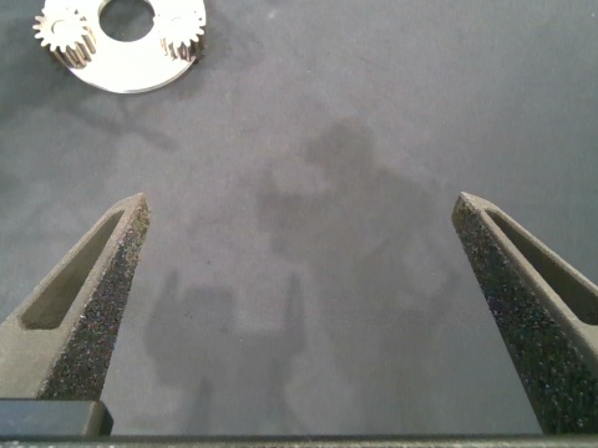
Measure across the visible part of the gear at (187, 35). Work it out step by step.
Actual size ≈ 3.9 cm
Edges: (160, 35), (204, 35)
Size in pixels = 204 − 160 = 44 px
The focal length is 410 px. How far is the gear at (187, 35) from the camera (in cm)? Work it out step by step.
Distance from the camera = focal length × actual size ÷ size in pixels = 410 × 3.9 ÷ 44 = 36.3 cm
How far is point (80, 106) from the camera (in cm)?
34.8
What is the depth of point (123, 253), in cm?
10.4
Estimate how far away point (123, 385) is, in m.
0.322
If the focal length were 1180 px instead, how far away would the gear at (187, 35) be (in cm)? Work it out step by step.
Distance from the camera = focal length × actual size ÷ size in pixels = 1180 × 3.9 ÷ 44 = 104.6 cm
